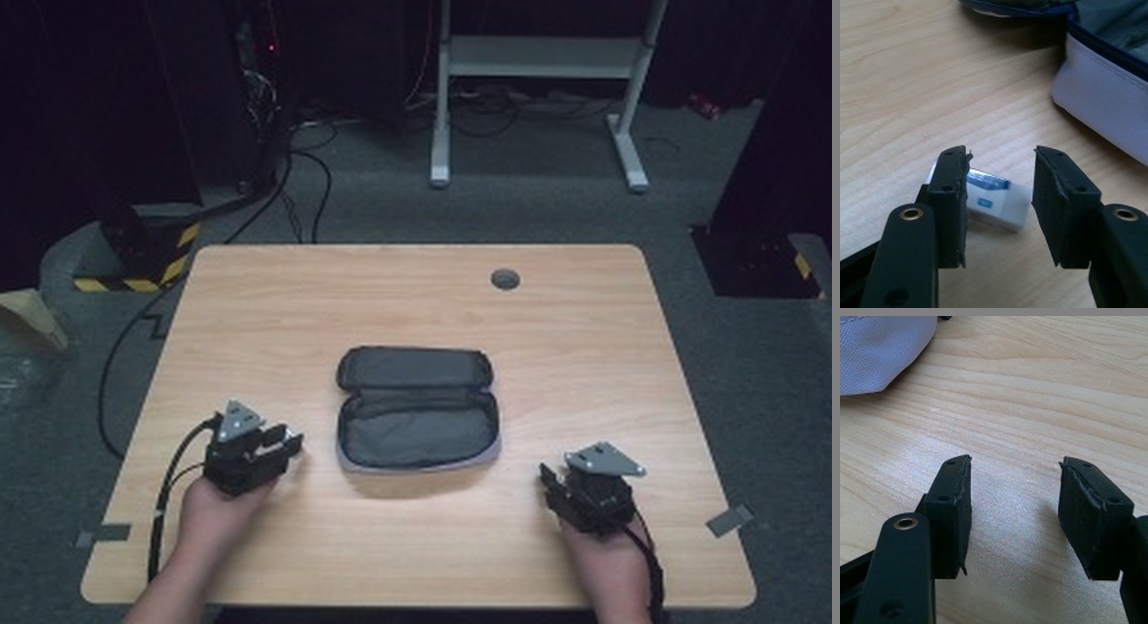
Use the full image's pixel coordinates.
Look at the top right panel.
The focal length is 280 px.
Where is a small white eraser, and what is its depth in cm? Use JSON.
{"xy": [993, 197], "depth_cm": 11.2}
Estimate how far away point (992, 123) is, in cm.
14.8
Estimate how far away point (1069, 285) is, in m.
0.108
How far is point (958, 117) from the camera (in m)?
0.149
